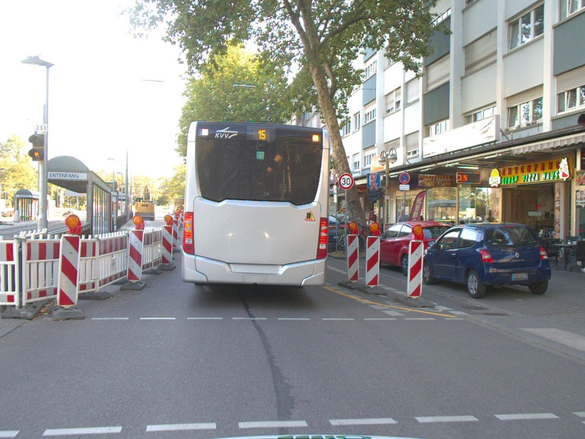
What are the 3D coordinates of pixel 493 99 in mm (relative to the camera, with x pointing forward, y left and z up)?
(23325, -7939, 4523)

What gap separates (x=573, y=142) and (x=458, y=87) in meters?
11.6

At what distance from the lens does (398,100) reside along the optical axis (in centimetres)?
3456

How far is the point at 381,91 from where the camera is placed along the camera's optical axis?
36575 millimetres

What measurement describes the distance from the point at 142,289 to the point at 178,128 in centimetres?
5210

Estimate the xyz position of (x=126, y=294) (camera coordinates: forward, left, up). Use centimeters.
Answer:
(1147, 322, -138)

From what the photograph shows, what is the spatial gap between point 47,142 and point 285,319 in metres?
7.10

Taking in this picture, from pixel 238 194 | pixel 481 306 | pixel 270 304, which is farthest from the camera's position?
pixel 481 306

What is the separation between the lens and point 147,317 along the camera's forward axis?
29.2 ft

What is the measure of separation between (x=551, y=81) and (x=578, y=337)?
513 inches

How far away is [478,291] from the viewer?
1220cm

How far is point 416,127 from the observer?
31251 mm

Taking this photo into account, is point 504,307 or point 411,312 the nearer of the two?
point 411,312

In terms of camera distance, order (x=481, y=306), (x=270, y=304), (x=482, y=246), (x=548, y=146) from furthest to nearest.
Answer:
(x=548, y=146) > (x=482, y=246) > (x=481, y=306) > (x=270, y=304)

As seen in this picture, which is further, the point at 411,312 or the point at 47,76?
the point at 47,76

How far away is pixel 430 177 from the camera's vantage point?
85.0 ft

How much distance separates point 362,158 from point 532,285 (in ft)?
92.8

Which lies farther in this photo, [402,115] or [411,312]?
[402,115]

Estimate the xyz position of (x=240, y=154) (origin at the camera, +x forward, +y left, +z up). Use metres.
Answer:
(9.70, 0.86, 1.02)

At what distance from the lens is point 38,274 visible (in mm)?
10930

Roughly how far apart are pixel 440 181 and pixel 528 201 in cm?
404

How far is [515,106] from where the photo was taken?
22461 millimetres

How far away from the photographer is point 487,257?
11.9 meters
